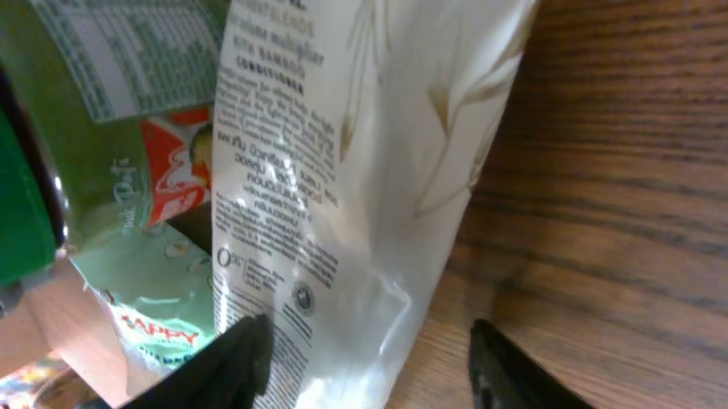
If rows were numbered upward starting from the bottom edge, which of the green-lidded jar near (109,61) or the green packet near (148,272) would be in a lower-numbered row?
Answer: The green packet.
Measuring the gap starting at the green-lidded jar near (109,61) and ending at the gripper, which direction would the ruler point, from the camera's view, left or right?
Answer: Right.
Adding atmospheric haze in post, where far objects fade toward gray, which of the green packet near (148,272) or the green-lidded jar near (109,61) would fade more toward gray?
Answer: The green packet.
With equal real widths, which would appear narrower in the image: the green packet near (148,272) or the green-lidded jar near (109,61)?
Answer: The green packet.
